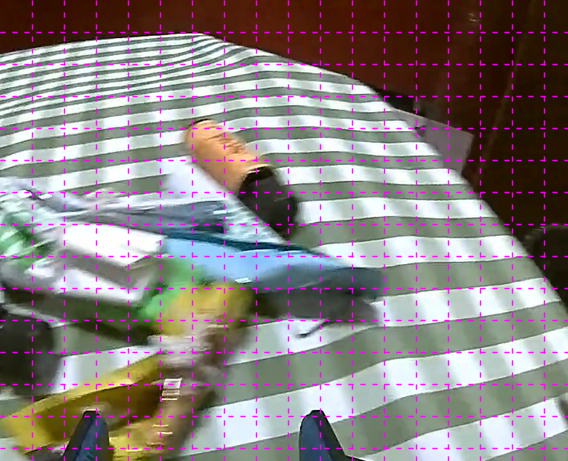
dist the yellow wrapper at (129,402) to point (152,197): 0.110 m.
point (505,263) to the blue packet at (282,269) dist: 0.115 m.
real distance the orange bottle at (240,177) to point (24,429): 0.128 m.
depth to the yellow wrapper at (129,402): 0.121 m.
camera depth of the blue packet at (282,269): 0.161 m.
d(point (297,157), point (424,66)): 1.532 m.
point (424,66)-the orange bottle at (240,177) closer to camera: The orange bottle at (240,177).
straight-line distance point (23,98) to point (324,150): 0.234 m.
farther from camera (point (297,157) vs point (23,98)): Point (23,98).
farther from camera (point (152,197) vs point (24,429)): Point (152,197).
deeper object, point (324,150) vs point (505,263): Point (324,150).
